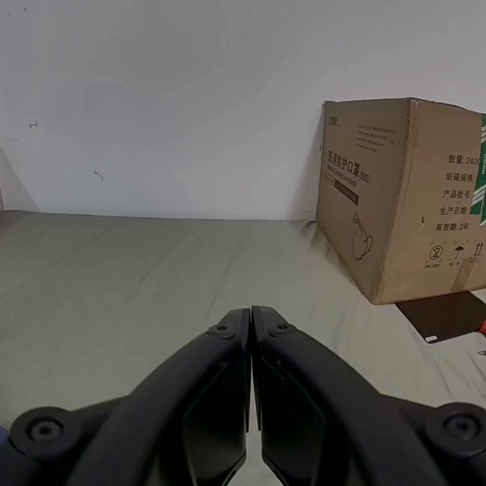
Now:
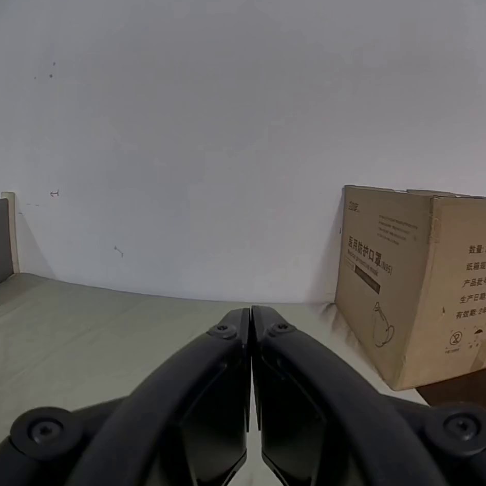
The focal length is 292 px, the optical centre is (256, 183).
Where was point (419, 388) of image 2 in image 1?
[400, 304]
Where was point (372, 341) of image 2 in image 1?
[351, 255]
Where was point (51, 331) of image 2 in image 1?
[33, 257]
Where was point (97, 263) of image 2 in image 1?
[78, 190]
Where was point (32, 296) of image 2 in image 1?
[15, 229]
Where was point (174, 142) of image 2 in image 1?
[151, 60]
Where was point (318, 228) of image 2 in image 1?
[298, 144]
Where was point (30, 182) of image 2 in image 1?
[8, 117]
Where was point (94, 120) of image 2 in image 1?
[70, 47]
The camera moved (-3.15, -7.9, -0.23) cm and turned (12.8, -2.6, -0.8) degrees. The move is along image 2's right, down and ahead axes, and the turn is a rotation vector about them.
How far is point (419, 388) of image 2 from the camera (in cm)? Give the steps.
Same point in image 1: (400, 304)
Lens distortion: too large to triangulate
Depth by eye ≈ 55.1 cm
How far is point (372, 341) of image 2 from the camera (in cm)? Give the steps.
Same point in image 1: (351, 255)
Lens distortion: too large to triangulate
Depth by eye ≈ 74.3 cm
